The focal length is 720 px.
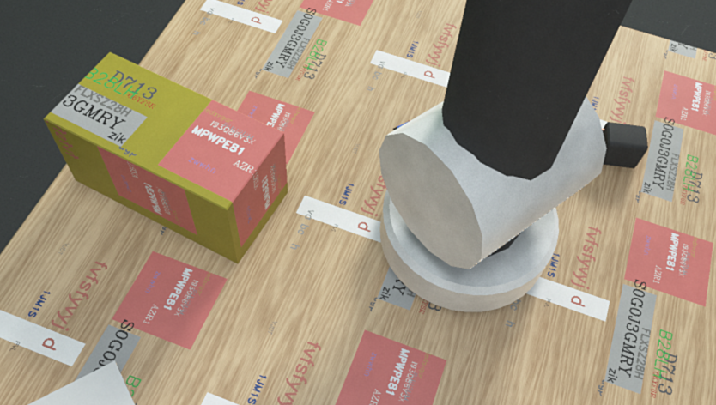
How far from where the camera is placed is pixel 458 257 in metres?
0.417

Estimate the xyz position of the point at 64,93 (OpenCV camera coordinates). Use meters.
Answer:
(-0.715, -0.267, 1.749)

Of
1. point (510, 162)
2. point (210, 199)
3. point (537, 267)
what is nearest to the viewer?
point (510, 162)

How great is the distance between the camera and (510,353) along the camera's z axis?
46.5 cm

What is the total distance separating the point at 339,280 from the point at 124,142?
165 mm

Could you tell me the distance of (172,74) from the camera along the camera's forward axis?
0.574m

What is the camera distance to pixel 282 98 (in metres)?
0.567

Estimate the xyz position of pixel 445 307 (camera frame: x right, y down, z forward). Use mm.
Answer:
(58, 70, 474)

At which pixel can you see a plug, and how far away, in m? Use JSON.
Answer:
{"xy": [624, 144], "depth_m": 0.525}

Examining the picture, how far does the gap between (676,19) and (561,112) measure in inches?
74.30

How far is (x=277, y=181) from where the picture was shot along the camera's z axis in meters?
0.489

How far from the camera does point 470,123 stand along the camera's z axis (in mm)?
361

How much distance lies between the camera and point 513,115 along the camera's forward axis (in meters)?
0.340

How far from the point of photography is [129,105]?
46.4 cm

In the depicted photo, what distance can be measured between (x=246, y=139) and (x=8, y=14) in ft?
5.625

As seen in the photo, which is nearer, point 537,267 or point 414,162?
point 414,162

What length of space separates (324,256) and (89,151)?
0.169m

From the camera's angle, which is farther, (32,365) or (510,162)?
(32,365)

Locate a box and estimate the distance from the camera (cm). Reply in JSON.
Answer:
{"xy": [172, 154], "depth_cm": 44.5}
